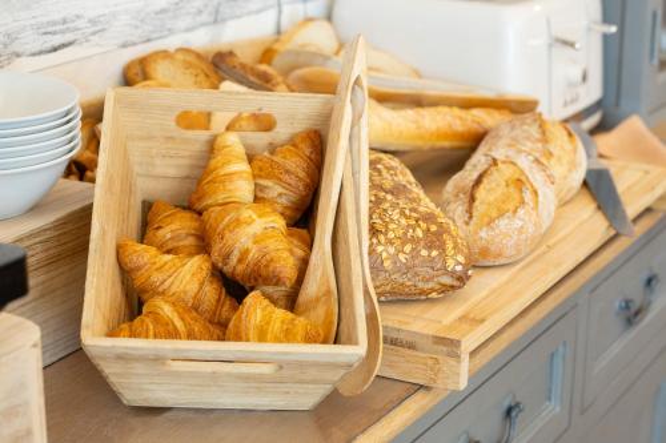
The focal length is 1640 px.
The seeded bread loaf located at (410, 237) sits 5.7 feet from the camera.
